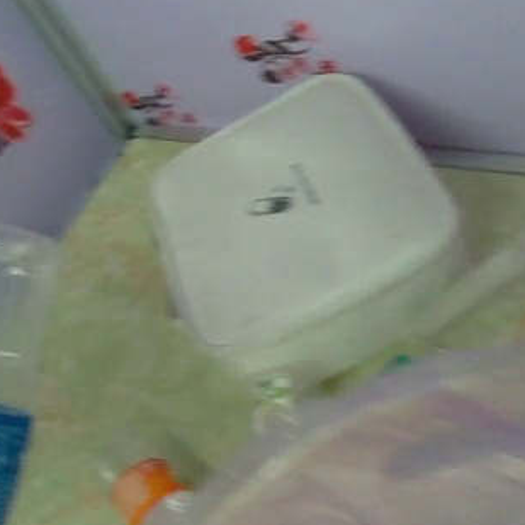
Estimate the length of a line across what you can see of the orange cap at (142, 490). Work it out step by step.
Real size: about 5.0 cm
Edge pixels: (119, 511), (169, 467)
Size in pixels = sqrt((169 - 119)^2 + (511 - 467)^2) = 67 px
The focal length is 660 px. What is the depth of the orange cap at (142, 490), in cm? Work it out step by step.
Depth = focal length * real size / size in pixels = 660 * 5.0 / 67 = 49.3 cm
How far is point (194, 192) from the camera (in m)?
0.61
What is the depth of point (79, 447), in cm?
62.9
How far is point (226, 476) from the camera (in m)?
0.20
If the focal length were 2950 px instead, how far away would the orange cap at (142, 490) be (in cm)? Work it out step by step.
Depth = focal length * real size / size in pixels = 2950 * 5.0 / 67 = 220.1 cm
